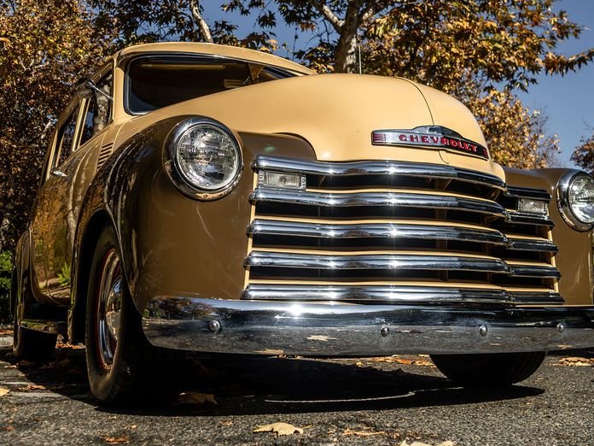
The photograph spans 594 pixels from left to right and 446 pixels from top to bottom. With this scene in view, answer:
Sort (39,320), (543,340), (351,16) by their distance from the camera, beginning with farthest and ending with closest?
(351,16), (39,320), (543,340)

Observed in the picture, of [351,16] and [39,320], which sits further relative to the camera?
[351,16]

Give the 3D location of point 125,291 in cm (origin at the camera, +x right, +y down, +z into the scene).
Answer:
(-78, 31, 340)

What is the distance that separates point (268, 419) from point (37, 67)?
15.5 meters

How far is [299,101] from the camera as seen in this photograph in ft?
12.7

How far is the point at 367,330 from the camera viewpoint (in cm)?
314

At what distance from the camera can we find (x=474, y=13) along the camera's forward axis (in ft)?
39.6

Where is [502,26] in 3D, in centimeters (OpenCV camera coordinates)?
(341, -326, 1259)

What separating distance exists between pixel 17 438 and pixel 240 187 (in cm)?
134

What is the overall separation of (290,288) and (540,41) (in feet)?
35.1

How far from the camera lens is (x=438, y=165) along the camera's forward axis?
364 centimetres

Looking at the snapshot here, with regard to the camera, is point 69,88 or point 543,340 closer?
point 543,340

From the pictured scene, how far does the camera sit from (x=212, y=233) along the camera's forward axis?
3226 mm

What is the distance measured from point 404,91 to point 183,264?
5.20 ft

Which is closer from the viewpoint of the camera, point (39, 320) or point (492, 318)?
point (492, 318)

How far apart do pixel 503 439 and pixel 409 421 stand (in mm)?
468

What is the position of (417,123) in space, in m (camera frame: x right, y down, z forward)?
(0.60, -0.50, 3.78)

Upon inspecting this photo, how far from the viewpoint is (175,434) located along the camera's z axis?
2.96 m

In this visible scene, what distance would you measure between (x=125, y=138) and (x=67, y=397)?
1.44 meters

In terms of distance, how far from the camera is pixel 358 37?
13232mm

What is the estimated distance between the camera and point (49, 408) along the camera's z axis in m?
3.57

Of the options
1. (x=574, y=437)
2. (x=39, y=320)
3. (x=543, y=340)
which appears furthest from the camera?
(x=39, y=320)

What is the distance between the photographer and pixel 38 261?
18.3 ft
